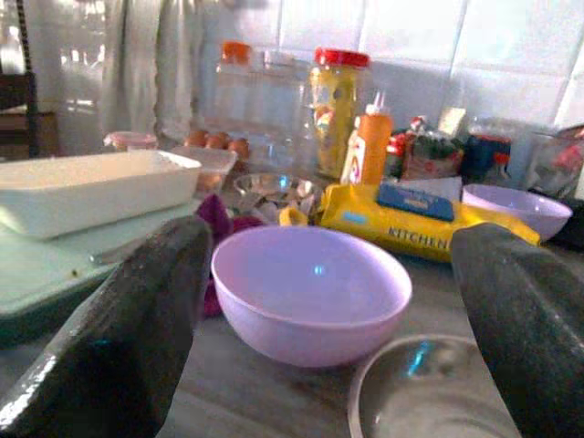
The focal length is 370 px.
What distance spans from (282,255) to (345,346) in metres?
0.107

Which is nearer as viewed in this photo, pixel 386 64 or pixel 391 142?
pixel 391 142

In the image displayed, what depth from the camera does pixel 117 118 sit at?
3.237 feet

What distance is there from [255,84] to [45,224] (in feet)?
1.865

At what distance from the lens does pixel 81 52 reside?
107.6cm

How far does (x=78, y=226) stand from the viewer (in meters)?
0.346

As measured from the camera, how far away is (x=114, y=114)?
3.218 ft

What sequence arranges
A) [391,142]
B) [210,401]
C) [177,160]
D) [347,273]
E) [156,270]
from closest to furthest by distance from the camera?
[156,270]
[210,401]
[347,273]
[177,160]
[391,142]

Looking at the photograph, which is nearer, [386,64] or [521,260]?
[521,260]

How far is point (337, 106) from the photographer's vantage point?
0.695 meters

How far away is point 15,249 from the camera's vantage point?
311mm

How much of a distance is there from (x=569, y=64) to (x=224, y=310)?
0.689 m

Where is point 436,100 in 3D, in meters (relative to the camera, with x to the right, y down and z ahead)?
(0.274, -0.217, 0.703)

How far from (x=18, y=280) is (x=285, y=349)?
0.207 m

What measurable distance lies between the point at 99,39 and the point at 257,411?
3.731 ft

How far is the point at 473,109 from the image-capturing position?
68.0 cm

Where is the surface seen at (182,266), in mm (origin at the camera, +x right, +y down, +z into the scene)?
(-22, 10, 74)

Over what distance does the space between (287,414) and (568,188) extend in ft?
1.924

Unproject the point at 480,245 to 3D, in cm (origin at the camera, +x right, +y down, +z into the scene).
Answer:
(4.4, 0.7, 8.7)

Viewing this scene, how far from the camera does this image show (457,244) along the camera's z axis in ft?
0.326

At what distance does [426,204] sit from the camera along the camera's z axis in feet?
1.454

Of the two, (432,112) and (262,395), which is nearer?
(262,395)

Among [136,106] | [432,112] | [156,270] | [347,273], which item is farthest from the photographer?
[136,106]
